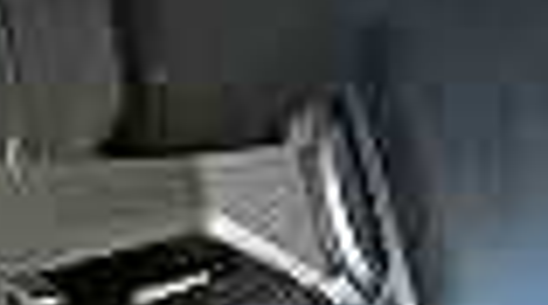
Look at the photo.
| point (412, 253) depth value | 39.0 centimeters |
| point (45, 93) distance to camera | 54.0 centimeters |
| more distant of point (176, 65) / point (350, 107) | point (176, 65) |
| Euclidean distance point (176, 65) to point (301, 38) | 11.3 centimeters |
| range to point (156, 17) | 54.3 centimeters |
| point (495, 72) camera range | 38.3 centimeters |
